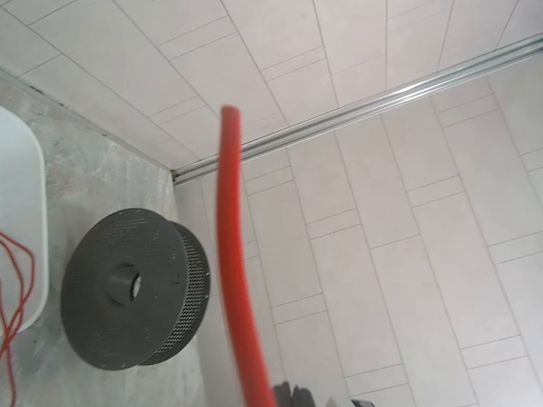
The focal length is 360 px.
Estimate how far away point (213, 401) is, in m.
0.85
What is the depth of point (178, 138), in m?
0.86
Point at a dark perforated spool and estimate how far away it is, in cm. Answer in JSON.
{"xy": [128, 324], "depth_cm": 47.1}
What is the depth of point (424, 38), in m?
0.74
